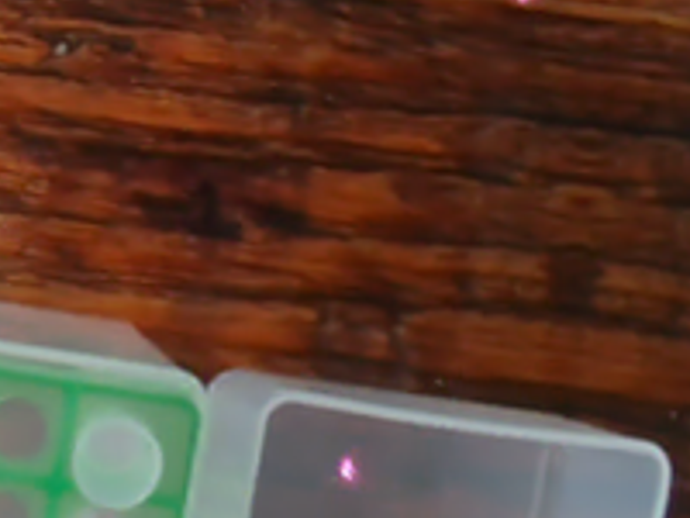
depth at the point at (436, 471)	42.5 centimetres
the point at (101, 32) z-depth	40.7 centimetres
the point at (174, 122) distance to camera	41.2 centimetres
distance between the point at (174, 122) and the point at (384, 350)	8.3 centimetres
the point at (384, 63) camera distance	42.2 centimetres
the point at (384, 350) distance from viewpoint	42.6 centimetres
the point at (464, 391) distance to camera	43.1 centimetres
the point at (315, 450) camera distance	41.8 centimetres
